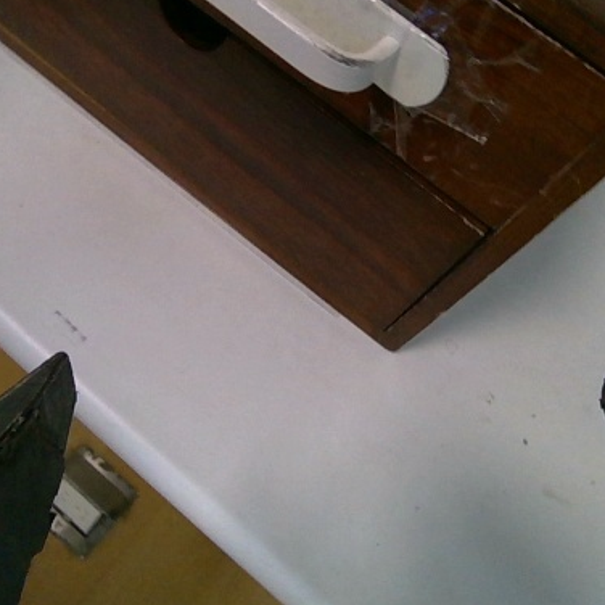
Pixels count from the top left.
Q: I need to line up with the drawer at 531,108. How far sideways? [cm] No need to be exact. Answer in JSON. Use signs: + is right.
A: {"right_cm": 8}
